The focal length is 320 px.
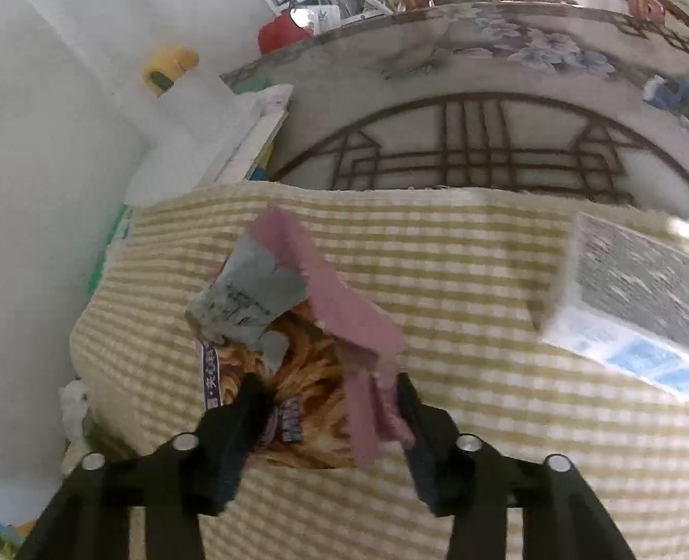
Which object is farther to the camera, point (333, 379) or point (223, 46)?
point (223, 46)

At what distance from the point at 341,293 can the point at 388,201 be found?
0.104 metres

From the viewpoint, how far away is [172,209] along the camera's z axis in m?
0.213

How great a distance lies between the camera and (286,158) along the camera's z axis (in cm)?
23.7

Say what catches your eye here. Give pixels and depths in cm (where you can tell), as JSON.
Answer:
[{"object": "checked cloth", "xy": [489, 395], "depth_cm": 11.5}, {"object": "pink snack packet", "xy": [319, 327]}]

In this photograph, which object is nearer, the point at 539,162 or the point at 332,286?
the point at 332,286

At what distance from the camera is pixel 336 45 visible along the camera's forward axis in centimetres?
30.8

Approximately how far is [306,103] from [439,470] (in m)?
0.297

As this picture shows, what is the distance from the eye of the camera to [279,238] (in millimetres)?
96

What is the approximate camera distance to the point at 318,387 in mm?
91

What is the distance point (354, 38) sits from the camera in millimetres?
301

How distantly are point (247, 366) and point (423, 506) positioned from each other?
0.092m

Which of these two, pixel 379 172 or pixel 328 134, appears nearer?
pixel 379 172

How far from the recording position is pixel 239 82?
0.373 m

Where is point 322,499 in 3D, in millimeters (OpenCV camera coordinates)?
(-9, 100, 121)

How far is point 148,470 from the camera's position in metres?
0.057

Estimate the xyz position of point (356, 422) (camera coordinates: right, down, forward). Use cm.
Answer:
(0.4, 4.0, 8.5)

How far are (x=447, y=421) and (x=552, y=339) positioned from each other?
0.062 meters
